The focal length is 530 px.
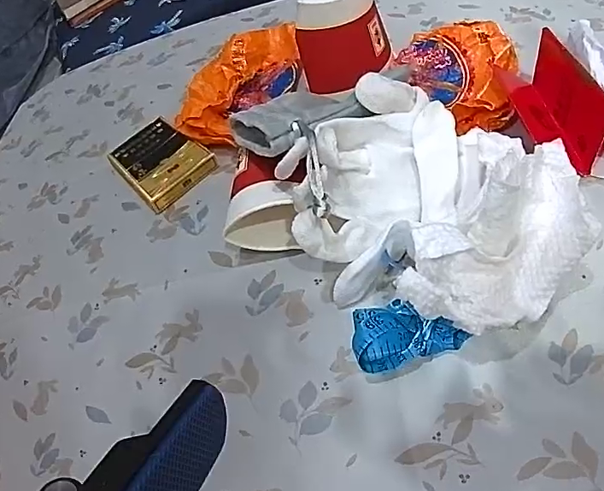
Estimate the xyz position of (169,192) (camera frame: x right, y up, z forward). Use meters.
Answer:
(-0.091, 0.035, 0.349)

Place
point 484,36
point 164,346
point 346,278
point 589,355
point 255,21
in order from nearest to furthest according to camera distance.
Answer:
point 589,355
point 346,278
point 164,346
point 484,36
point 255,21

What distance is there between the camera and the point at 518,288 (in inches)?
8.39

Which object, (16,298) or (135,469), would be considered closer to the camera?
(135,469)

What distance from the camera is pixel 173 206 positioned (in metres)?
0.354

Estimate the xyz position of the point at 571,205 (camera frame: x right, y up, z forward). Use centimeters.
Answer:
(12.2, 1.8, 21.7)

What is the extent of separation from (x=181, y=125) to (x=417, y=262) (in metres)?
0.234

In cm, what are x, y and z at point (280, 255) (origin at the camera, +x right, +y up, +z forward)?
(-1.2, -0.6, 30.1)

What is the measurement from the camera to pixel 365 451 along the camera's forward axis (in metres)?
0.217

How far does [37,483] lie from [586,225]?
0.319 meters

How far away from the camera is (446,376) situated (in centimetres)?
22.8

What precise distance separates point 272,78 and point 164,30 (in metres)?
0.307

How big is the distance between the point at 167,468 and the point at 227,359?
0.180 meters

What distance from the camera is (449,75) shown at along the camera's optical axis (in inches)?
13.42

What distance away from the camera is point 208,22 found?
0.536m

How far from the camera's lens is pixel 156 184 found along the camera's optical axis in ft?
1.154

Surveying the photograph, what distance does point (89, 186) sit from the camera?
1.325ft

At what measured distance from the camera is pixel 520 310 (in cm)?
20.6

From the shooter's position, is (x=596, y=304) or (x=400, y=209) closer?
(x=596, y=304)

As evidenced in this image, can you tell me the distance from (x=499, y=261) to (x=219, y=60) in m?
0.308

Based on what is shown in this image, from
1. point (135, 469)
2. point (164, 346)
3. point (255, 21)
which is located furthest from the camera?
point (255, 21)

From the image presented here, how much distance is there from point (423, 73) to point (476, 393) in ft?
0.743

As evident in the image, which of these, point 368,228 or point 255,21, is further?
point 255,21
